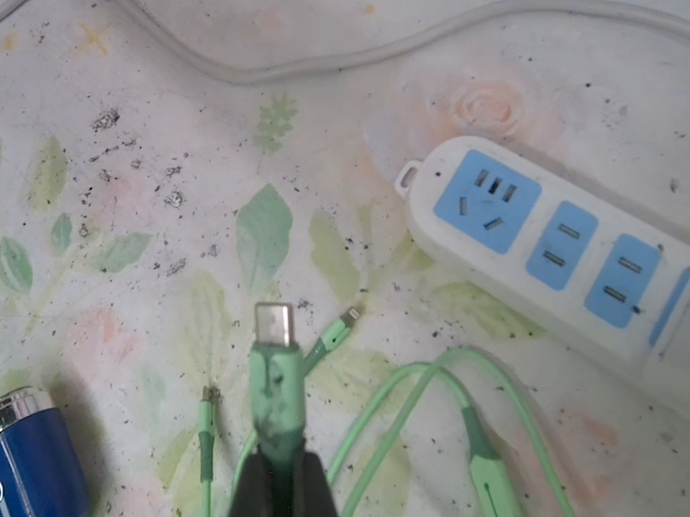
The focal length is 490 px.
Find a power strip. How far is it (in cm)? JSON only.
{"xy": [570, 261], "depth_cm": 19.9}
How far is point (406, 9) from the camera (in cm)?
28.0
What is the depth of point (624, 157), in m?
0.233
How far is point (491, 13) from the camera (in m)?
0.264
